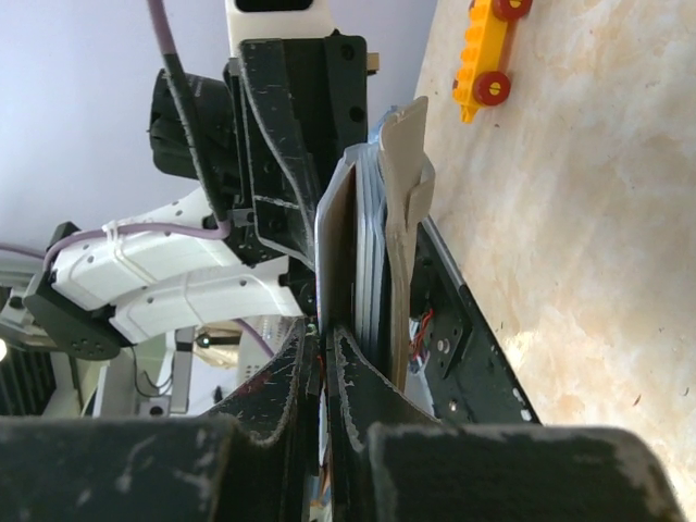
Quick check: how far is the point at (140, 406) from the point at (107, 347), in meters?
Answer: 0.361 meters.
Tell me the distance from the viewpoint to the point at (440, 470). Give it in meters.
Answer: 0.031 meters.
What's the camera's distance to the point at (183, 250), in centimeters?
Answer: 39.5 centimeters.
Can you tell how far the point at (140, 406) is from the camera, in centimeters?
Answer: 78.7 centimeters.
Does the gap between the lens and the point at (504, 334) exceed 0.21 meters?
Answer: Yes.
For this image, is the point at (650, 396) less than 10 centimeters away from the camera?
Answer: No.
